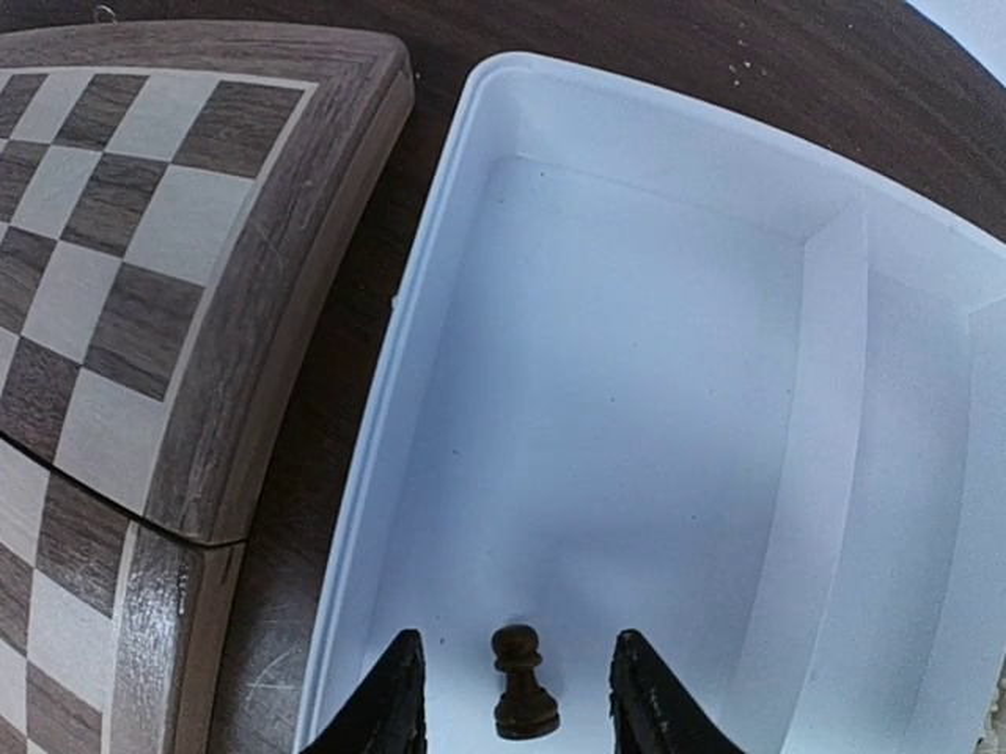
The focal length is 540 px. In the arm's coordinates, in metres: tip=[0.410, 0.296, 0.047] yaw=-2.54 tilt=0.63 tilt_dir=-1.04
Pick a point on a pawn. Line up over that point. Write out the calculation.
Pawn: pixel (525, 710)
Where the gripper would land: (513, 618)
Offset right in the image ~ 0.003 m
Offset up in the image ~ -0.023 m
Image right, in the arm's axes = (cos(yaw), sin(yaw)) = (cos(-2.54), sin(-2.54)) = (-0.824, -0.566)
Image up, in the arm's axes = (-sin(yaw), cos(yaw)) = (0.566, -0.824)
Move = offset right * image right + offset up * image up = 0.003 * (-0.824, -0.566) + (-0.023) * (0.566, -0.824) = (-0.015, 0.017) m
Target = tip + move = (0.410, 0.296) + (-0.015, 0.017) = (0.395, 0.313) m
Length of the move = sqrt((-0.015)**2 + 0.017**2) = 0.023 m
Lined up before the move (within 0.02 m)? 0.023 >= 0.02, so no
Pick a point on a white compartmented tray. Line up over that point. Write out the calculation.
White compartmented tray: pixel (686, 404)
Where the gripper would land: (513, 618)
Offset right in the image ~ 0.046 m
Offset up in the image ~ 0.053 m
Image right, in the arm's axes = (cos(yaw), sin(yaw)) = (cos(-2.54), sin(-2.54)) = (-0.824, -0.566)
Image up, in the arm's axes = (-sin(yaw), cos(yaw)) = (0.566, -0.824)
Move = offset right * image right + offset up * image up = 0.046 * (-0.824, -0.566) + 0.053 * (0.566, -0.824) = (-0.008, -0.070) m
Target = tip + move = (0.410, 0.296) + (-0.008, -0.070) = (0.402, 0.226) m
Length of the move = sqrt((-0.008)**2 + (-0.070)**2) = 0.070 m
Lined up before the move (within 0.02 m)? 0.070 >= 0.02, so no
